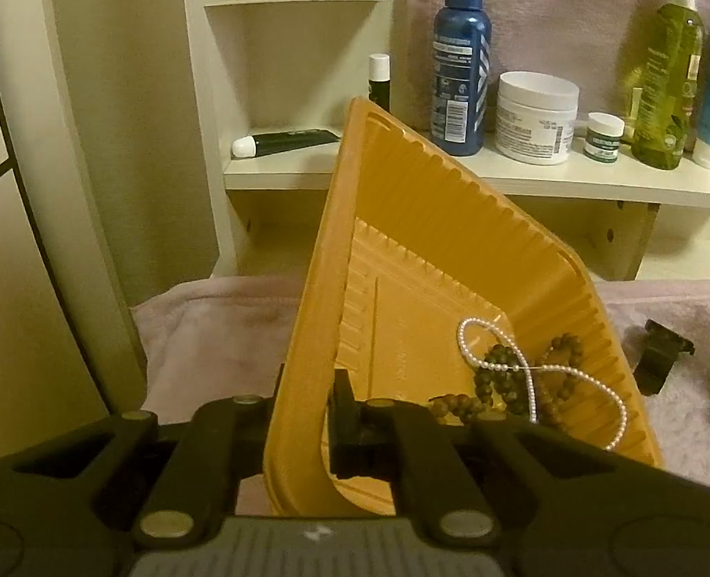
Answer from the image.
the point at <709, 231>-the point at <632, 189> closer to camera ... the point at <632, 189>
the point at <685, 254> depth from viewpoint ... 44 centimetres
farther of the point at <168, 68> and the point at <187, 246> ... the point at <187, 246>
